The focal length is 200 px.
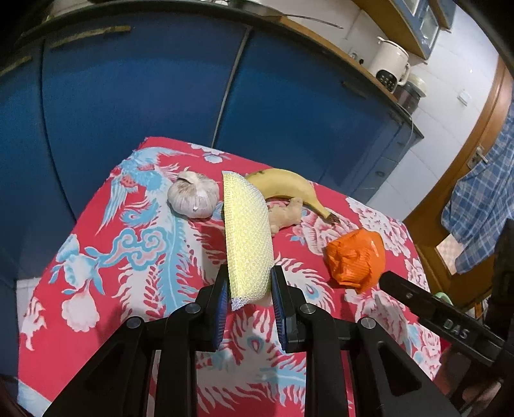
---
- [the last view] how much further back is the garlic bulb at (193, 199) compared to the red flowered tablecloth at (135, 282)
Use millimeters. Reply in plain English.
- Approximately 44 mm.
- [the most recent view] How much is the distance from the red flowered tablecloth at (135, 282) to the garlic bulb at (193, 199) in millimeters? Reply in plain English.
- Close to 95 mm.
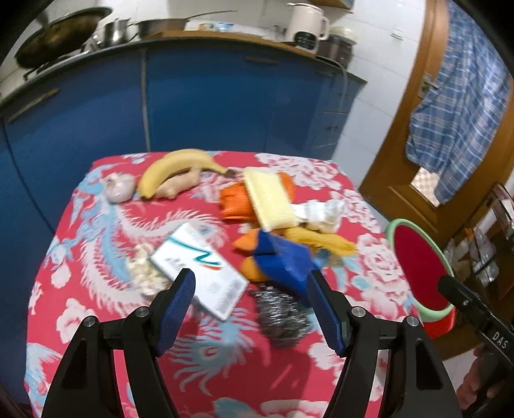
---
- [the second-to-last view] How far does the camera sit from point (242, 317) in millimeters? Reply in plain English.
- Roughly 153 mm.
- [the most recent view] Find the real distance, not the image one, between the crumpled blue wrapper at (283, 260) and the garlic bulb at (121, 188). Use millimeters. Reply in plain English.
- Best guess: 245 mm.
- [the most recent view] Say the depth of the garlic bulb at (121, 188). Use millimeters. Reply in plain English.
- Somewhere near 242 mm.
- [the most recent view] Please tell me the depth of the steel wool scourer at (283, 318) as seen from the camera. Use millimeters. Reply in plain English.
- I'd estimate 157 mm.
